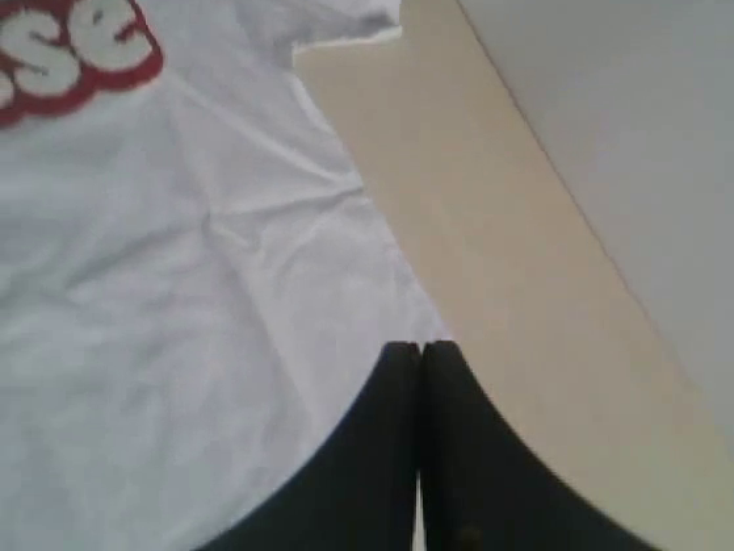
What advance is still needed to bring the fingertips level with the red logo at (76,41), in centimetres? That'd be 24.9 centimetres.
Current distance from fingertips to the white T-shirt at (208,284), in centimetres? 27.4 centimetres.
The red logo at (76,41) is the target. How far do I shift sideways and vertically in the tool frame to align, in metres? It's 0.174 metres left and 0.036 metres up.
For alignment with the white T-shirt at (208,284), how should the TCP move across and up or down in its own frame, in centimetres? Go 11.6 centimetres left and 9.5 centimetres down.
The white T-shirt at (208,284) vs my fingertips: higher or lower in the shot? The white T-shirt at (208,284) is higher in the shot.
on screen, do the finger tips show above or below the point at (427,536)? In the picture, the finger tips are above the point at (427,536).
